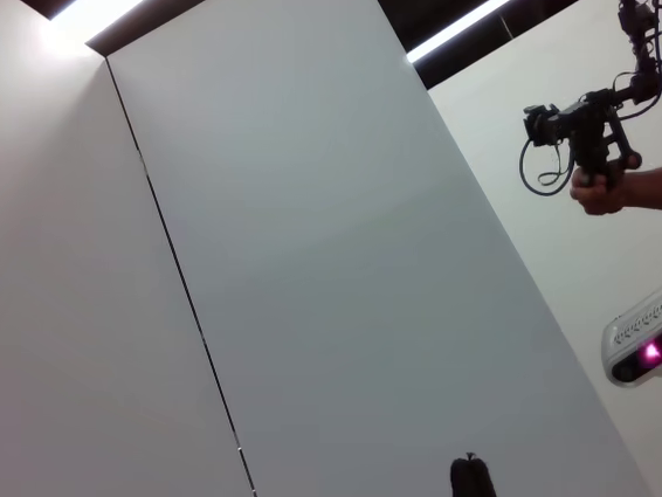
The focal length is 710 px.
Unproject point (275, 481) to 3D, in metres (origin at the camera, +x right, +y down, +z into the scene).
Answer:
(-0.073, 0.305, 0.938)

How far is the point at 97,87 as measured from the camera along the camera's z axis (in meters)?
1.159

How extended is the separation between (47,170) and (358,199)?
417 mm

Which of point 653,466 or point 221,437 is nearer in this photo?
point 221,437

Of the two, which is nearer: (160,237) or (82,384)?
(82,384)

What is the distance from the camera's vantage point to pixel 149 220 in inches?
42.62

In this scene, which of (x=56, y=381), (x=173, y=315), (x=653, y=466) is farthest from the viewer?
(x=653, y=466)

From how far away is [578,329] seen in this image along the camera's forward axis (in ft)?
5.904

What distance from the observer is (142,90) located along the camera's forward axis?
119.3 centimetres

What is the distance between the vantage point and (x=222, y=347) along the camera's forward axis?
102.1 centimetres

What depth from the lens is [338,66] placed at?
1055 mm

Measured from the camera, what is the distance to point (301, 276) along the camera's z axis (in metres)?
0.998

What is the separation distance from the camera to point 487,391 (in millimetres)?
859

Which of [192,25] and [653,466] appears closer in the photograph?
[192,25]

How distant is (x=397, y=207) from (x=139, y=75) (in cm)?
53.5

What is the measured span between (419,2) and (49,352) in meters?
3.274

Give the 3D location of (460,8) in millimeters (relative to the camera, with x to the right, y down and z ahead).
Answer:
(672, -1252, 3745)

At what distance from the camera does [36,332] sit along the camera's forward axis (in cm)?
77.6

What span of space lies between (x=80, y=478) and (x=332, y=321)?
1.232 feet

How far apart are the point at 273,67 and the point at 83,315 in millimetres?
484

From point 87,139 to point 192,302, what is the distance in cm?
28.8

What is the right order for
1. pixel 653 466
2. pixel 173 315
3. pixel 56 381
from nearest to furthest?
1. pixel 56 381
2. pixel 173 315
3. pixel 653 466

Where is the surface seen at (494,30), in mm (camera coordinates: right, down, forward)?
(839, -1124, 3712)
